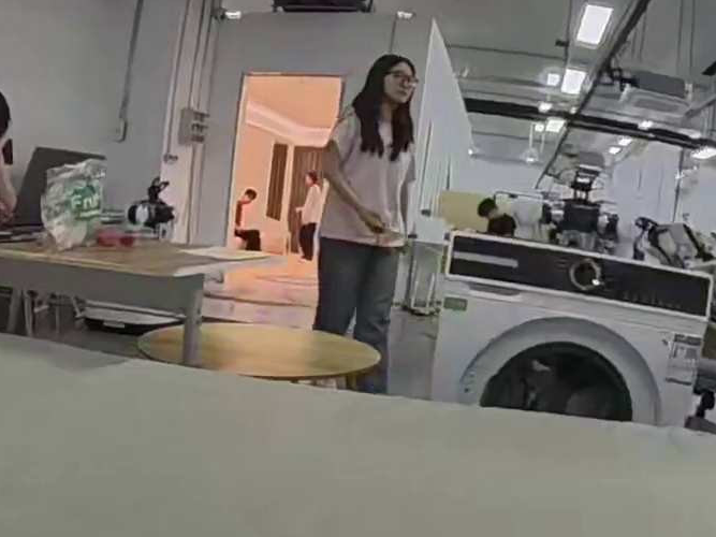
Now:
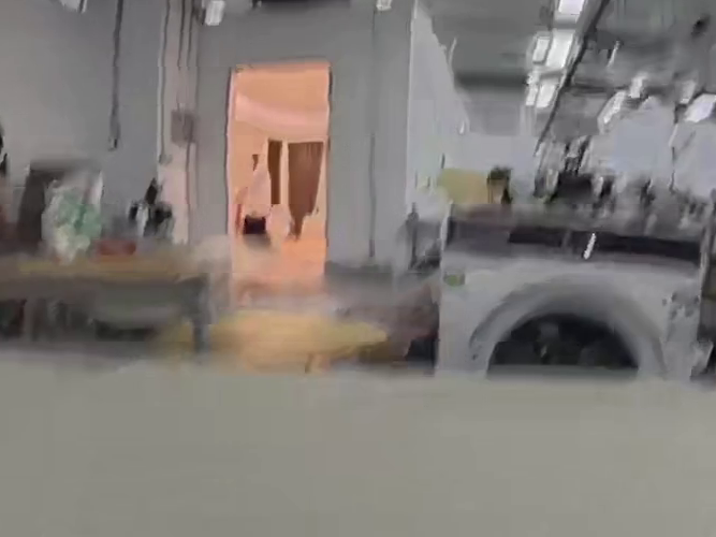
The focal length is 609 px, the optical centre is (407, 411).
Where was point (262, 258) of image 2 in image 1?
[257, 266]
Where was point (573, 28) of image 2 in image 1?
[588, 61]
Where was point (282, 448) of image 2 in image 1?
[271, 465]
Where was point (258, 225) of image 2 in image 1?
[252, 235]
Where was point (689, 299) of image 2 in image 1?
[691, 342]
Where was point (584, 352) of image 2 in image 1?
[574, 396]
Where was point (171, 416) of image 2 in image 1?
[156, 420]
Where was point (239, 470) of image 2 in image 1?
[225, 486]
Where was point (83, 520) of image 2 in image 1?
[57, 526]
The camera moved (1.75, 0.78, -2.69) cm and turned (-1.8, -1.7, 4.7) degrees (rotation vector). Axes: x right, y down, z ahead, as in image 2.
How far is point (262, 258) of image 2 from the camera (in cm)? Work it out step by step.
Match in image 1: (257, 266)
Lens distortion: small
Corrected for the turn = (257, 266) rotated by (1.8, 1.7, -4.7) degrees = (263, 259)
Disparity in x = 263 − 262 = 1 px, too small to triangulate
Estimated depth ≈ 653.8 cm
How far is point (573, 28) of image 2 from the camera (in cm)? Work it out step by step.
Match in image 1: (588, 61)
Lens distortion: too large to triangulate
Estimated depth ≈ 676.3 cm
